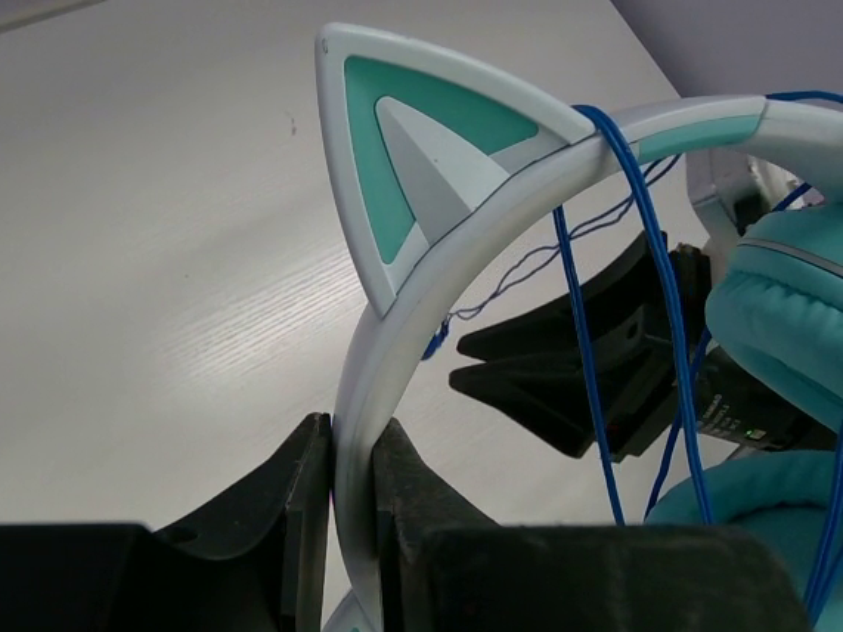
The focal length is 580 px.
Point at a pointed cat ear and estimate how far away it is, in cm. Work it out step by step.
Position in the image: (427, 126)
Edges: (321, 32), (474, 208)
Size in pixels = √((474 − 321)² + (208 − 32)²) = 233 px
Actual size ≈ 4.1 cm
Depth = focal length × actual size / size in pixels = 580 × 4.1 / 233 = 10.2 cm
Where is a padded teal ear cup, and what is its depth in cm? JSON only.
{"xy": [772, 313], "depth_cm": 13.0}
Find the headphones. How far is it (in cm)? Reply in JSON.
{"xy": [451, 154], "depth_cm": 10.8}
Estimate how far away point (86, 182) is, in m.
0.492
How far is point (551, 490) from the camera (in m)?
0.533
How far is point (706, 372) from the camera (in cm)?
25.3
